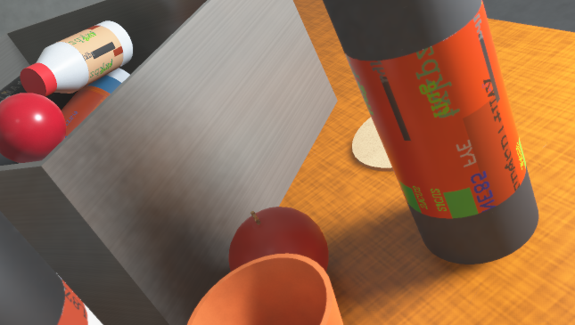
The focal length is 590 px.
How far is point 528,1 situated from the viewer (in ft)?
6.993

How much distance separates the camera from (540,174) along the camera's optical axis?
39.7cm

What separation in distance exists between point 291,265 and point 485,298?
11.5cm

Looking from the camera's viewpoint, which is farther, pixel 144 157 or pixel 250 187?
pixel 250 187

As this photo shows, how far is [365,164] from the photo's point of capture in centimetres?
48.3

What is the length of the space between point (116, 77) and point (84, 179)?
0.294 meters

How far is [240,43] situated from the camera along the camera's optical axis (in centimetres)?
46.7

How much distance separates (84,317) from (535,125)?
346mm

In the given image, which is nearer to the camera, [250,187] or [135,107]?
[135,107]

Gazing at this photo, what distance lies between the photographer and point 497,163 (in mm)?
323

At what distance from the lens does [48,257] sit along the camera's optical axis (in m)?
0.386

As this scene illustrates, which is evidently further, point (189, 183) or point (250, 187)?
point (250, 187)

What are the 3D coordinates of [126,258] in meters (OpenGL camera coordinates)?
(-0.097, -0.058, -0.356)

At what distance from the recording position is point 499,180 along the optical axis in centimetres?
32.8

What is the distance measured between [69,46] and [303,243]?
0.313 meters

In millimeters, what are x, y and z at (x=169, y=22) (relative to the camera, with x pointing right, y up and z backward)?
(-123, 146, -609)

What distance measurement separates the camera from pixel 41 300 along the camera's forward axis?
215 millimetres
